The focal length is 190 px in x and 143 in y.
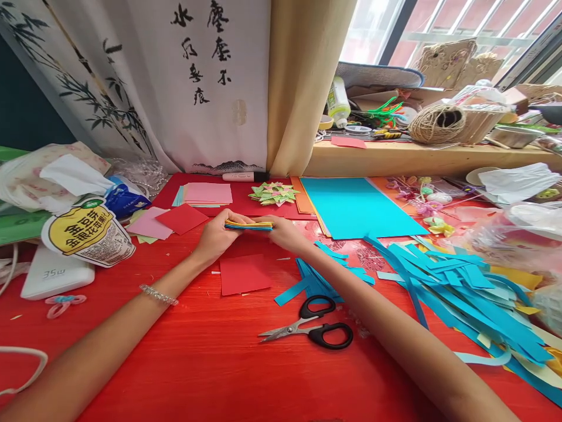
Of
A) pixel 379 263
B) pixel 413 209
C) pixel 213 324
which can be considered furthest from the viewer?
pixel 413 209

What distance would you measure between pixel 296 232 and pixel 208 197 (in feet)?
0.862

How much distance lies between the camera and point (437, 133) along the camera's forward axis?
1.638ft

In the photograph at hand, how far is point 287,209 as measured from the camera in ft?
1.432

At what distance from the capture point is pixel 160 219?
0.363 m

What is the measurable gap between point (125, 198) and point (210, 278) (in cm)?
25.5

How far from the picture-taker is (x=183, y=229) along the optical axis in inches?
14.01

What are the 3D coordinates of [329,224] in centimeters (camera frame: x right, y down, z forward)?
(10.1, 3.9, 40.3)

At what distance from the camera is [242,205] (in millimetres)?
436

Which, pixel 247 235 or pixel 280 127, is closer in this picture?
pixel 247 235

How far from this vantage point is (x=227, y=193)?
472mm

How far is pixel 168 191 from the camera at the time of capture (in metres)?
0.439

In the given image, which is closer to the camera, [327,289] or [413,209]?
[327,289]

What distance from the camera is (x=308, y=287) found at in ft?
0.912

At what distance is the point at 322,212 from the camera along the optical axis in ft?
1.448

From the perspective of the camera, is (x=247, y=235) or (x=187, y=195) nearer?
(x=247, y=235)

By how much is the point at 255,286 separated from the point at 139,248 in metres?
0.232

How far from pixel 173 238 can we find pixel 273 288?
8.80 inches

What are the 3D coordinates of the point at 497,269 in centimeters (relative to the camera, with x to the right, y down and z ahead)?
(34.8, 12.7, 32.1)

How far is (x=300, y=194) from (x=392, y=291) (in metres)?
0.320

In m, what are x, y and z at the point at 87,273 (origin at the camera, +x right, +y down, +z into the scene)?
(-0.289, 0.123, 0.252)

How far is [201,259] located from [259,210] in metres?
0.204

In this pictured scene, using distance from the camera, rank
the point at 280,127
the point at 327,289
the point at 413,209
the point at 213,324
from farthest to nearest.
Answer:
the point at 413,209
the point at 280,127
the point at 327,289
the point at 213,324
